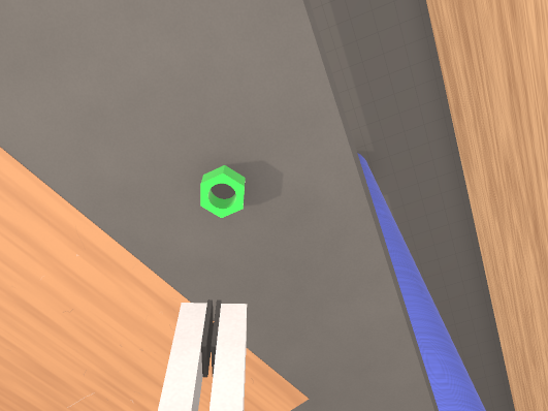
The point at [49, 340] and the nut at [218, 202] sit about 11.0 cm from each other.
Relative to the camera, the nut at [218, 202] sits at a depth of 19.3 cm.
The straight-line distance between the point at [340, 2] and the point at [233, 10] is 77.3 cm.
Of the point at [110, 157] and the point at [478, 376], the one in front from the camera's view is the point at [110, 157].
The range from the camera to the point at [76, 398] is 24.4 cm.
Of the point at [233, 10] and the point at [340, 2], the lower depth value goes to the point at [233, 10].
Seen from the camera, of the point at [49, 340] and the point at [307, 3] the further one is the point at [49, 340].
